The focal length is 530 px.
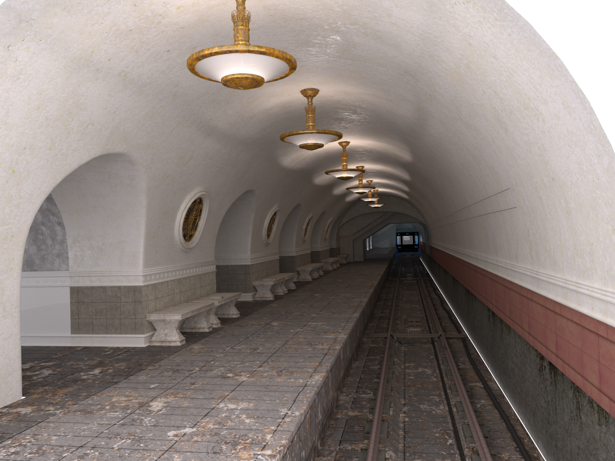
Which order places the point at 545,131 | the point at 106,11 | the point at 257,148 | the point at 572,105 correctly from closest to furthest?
the point at 572,105, the point at 545,131, the point at 106,11, the point at 257,148

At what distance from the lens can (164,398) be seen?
18.5 ft

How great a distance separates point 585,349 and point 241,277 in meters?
10.8

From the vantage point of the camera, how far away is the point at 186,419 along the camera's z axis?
496cm

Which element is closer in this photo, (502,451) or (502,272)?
(502,451)

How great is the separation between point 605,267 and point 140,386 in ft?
16.2

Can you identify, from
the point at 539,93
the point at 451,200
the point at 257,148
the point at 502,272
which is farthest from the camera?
the point at 451,200

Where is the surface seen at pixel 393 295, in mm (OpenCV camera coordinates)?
(3717, 2785, 22973)

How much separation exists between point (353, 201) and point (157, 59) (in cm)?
2448

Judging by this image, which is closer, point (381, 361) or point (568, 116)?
point (568, 116)

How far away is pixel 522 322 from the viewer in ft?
22.3

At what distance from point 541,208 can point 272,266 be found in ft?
39.4

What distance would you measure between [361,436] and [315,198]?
14.1 metres

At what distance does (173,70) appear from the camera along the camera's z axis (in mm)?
6328

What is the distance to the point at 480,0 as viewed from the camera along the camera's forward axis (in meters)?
3.64

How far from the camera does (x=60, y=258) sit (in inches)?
345

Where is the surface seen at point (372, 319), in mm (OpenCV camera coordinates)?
(2089, 2840, 17078)

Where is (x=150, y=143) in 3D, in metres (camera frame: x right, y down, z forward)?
(-2.20, -1.22, 7.45)

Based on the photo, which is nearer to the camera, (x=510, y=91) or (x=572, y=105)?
(x=572, y=105)

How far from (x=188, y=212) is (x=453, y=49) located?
697cm

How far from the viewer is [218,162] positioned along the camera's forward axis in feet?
32.8

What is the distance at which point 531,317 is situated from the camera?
631cm

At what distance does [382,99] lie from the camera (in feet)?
27.4
